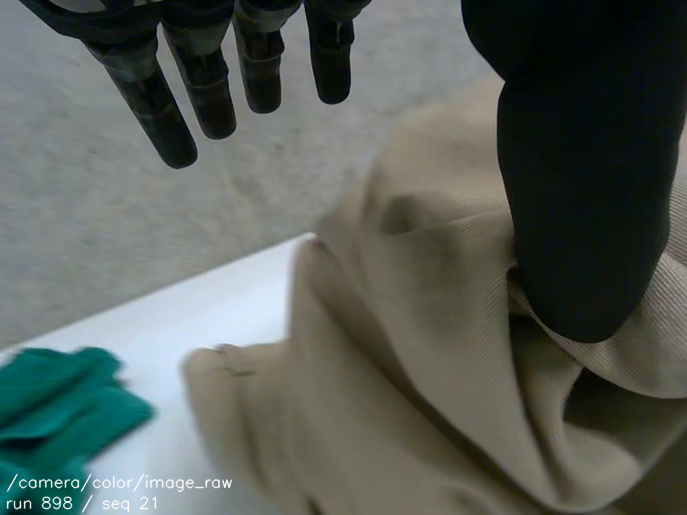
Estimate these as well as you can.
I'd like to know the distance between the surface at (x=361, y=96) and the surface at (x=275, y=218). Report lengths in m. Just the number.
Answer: 0.265
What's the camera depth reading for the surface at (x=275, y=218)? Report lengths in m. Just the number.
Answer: 0.703
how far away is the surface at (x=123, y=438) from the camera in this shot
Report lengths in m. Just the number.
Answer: 0.397
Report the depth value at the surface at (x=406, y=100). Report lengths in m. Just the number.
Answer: 0.786
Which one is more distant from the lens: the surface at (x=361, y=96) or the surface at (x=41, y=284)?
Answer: surface at (x=361, y=96)
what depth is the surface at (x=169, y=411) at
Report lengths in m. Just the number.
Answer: 0.424
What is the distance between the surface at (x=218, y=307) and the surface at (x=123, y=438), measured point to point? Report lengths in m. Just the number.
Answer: 0.211
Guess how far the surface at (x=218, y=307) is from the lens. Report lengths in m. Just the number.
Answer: 0.576
